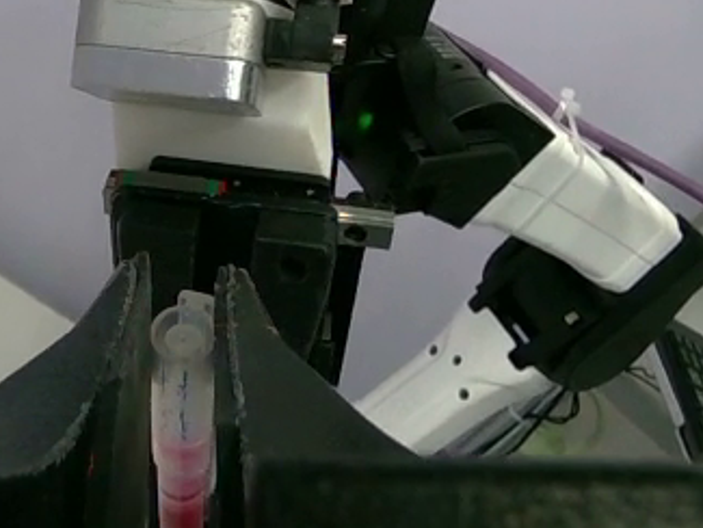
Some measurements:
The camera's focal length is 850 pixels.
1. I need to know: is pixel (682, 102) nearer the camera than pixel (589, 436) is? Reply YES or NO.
YES
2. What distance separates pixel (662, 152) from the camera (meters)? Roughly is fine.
0.84 m
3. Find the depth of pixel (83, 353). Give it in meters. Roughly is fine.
0.10 m
